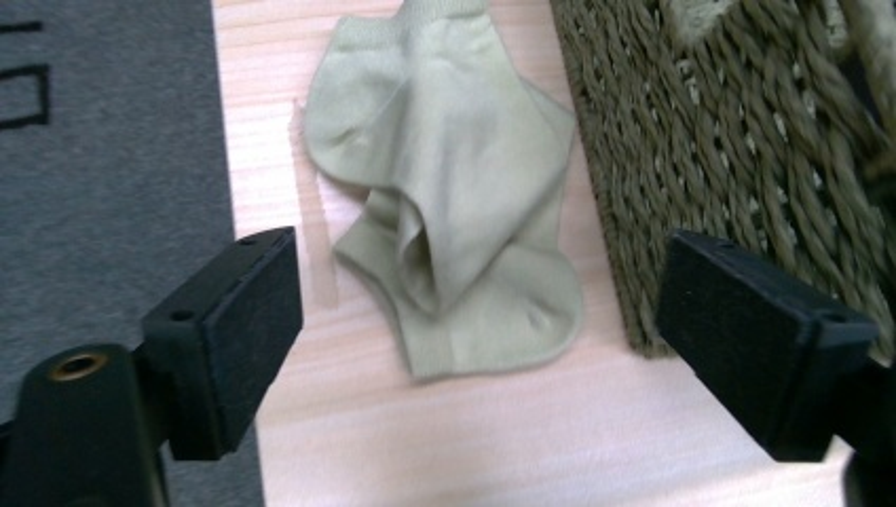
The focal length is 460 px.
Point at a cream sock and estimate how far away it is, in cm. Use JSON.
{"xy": [434, 129], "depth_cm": 15.8}
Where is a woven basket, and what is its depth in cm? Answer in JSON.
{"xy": [738, 146], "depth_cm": 12.0}
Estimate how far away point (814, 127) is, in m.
0.098
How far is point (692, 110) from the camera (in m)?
0.135
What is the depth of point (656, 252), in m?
0.162
